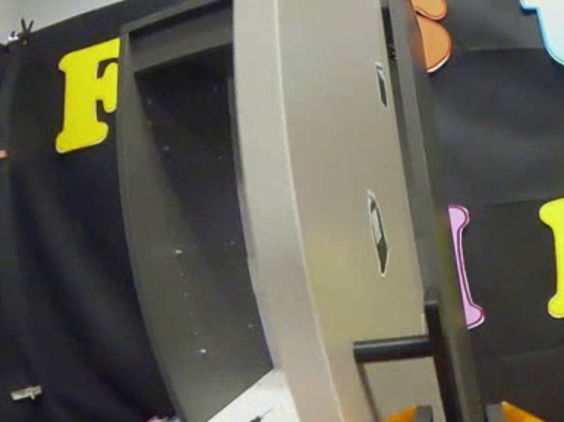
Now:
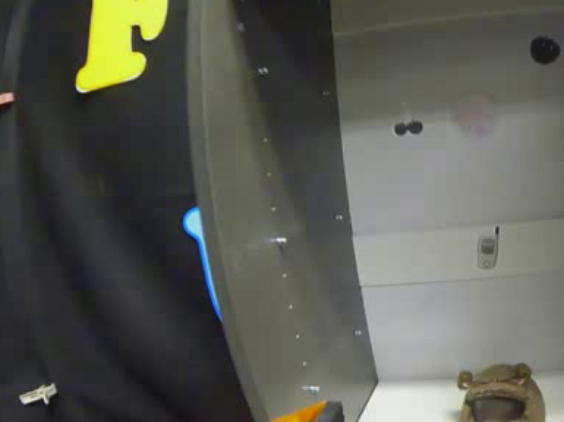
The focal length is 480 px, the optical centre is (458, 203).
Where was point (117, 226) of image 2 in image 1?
[90, 256]
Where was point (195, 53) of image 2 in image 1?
[120, 138]
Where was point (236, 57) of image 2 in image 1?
[147, 143]
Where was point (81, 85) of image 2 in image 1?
[59, 146]
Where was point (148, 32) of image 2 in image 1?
[108, 106]
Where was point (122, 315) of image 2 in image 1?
[94, 325]
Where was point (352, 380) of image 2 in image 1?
[244, 360]
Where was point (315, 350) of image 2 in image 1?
[208, 330]
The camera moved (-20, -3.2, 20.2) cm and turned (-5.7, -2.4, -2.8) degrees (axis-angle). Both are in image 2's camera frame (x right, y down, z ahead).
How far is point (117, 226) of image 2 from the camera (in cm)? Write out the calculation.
In image 1: (90, 256)
Lens distortion: too large to triangulate
Depth ≈ 64.3 cm
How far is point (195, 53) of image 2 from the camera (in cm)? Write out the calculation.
In image 1: (120, 138)
Lens distortion: too large to triangulate
Depth ≈ 26.5 cm
